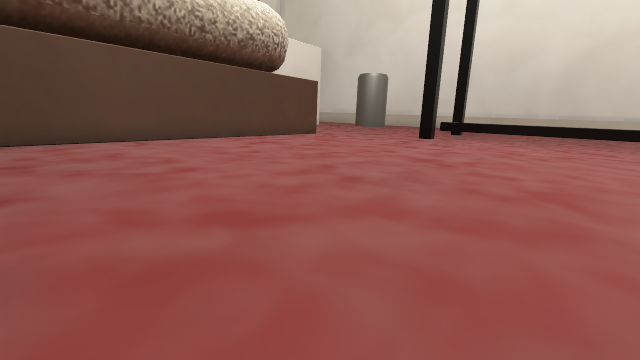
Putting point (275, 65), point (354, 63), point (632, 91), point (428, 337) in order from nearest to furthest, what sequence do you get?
point (428, 337) → point (275, 65) → point (632, 91) → point (354, 63)

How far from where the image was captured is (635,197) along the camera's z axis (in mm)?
265

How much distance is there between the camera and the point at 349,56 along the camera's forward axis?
2.406 metres

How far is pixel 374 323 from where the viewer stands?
0.300 ft

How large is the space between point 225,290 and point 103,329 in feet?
0.112

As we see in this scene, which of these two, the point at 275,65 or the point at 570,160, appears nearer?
the point at 570,160

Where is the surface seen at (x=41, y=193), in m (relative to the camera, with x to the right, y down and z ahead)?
(-0.190, 0.009, 0.212)

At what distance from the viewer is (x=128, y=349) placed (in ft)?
0.257

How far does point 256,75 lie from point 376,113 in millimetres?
1148

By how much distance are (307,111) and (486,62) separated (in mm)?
1483

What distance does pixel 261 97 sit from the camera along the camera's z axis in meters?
0.782

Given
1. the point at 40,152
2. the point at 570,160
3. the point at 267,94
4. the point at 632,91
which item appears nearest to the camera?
the point at 40,152

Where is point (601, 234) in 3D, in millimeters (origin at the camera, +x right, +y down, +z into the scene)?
(157, 30, 173)

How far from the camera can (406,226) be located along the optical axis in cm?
17.4

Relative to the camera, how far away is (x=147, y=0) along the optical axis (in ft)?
1.856

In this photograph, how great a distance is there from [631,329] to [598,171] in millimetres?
416

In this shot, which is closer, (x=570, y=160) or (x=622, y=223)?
(x=622, y=223)

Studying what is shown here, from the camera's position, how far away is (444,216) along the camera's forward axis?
0.194 metres

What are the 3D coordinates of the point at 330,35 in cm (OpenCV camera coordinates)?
(8.4, -115.4, 248.0)

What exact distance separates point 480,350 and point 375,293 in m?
0.035

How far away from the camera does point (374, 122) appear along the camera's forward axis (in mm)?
1802

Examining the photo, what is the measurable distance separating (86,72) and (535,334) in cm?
62.3
